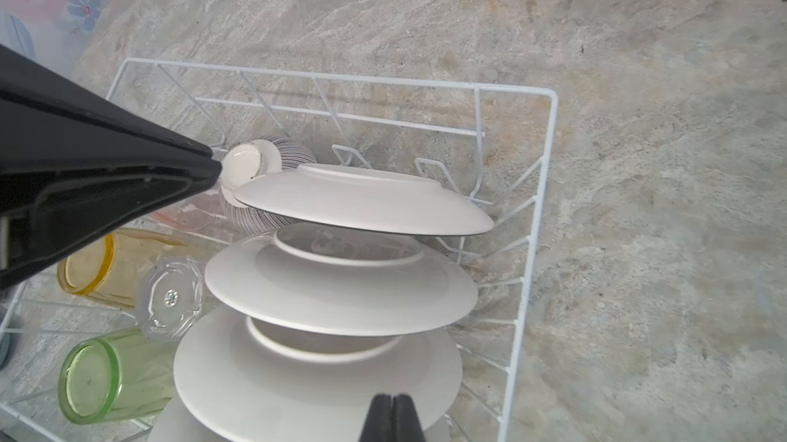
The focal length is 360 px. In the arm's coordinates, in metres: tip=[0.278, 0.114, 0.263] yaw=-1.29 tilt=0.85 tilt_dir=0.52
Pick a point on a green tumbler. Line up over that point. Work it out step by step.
Green tumbler: pixel (113, 377)
Where the gripper would land: (452, 373)
Error right in the image: about -0.265 m
Error up in the image: about -0.003 m
Image right, in the arm's axes = (cos(yaw), sin(yaw)) = (cos(-1.29), sin(-1.29)) = (0.277, -0.961)
Image up, in the arm's axes = (-sin(yaw), cos(yaw)) = (0.961, 0.277)
Move = error right * image right + error up * image up = -0.265 * (0.277, -0.961) + (-0.003) * (0.961, 0.277) = (-0.076, 0.254) m
Target = tip + move = (0.278, 0.114) + (-0.076, 0.254) = (0.202, 0.368) m
Distance to move = sqrt((-0.076)^2 + 0.254^2) = 0.265 m
Already lined up (within 0.02 m)? 0.265 >= 0.02, so no
